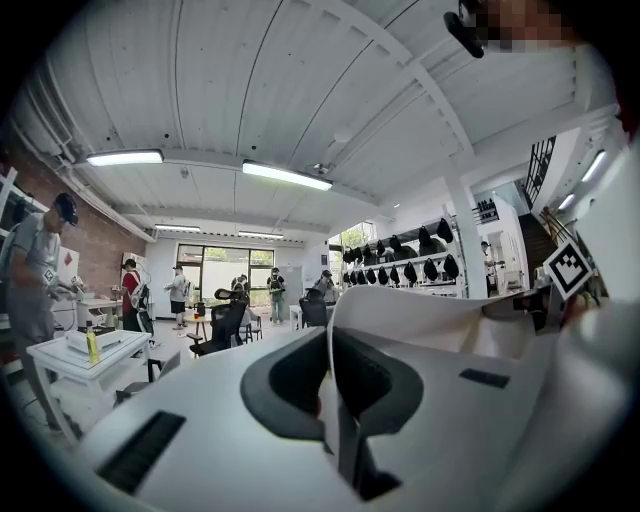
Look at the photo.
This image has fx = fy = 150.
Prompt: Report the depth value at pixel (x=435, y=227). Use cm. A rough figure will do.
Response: 160 centimeters

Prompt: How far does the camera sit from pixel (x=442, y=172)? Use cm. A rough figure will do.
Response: 175 centimeters

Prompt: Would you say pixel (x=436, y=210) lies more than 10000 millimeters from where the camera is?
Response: Nope

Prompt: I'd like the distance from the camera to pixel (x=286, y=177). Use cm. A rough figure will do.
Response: 170 centimeters

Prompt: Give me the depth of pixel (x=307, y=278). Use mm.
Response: 4976 millimeters

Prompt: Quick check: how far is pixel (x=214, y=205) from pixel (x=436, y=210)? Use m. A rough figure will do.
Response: 7.23 meters

